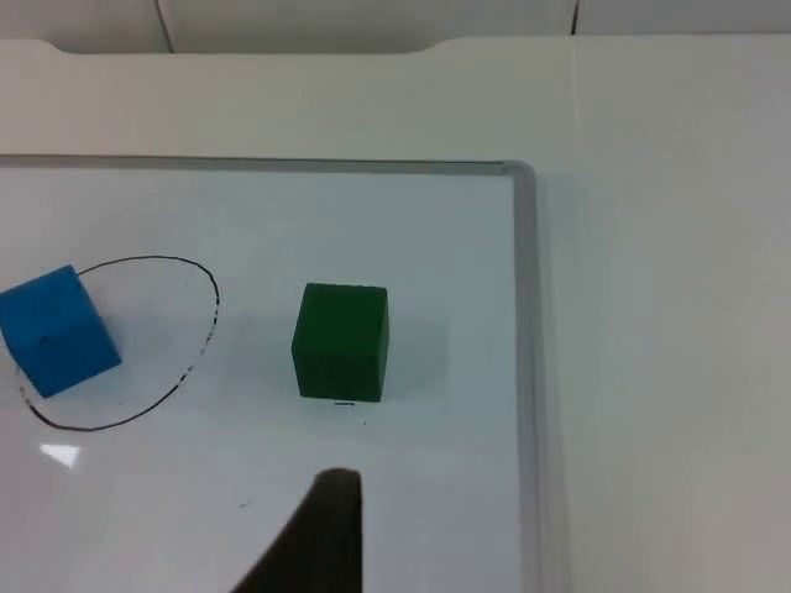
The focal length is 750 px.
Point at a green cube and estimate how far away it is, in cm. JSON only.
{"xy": [342, 342], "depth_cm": 41.2}
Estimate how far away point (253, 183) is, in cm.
58.2
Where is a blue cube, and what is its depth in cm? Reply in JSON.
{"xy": [54, 330], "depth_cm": 43.0}
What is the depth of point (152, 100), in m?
0.67
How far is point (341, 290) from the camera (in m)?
0.44
